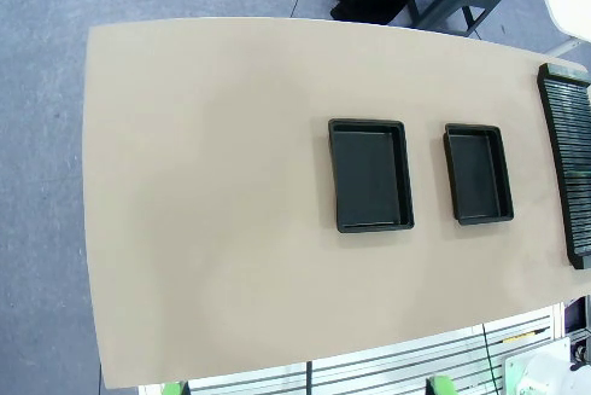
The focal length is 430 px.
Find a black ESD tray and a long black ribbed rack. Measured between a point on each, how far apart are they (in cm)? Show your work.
Black ESD tray: pixel (369, 155), depth ~ 73.5 cm
Long black ribbed rack: pixel (572, 131), depth ~ 87.0 cm
Offset in the image plane ~ 53.3 cm
Depth offset = 87.0 - 73.5 = 13.5 cm
Distance = sqrt(offset in the image plane**2 + depth offset**2) = sqrt(53.3**2 + 13.5**2) = 55.0 cm
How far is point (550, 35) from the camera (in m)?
2.132
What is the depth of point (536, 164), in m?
0.854
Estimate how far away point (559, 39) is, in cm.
215.2
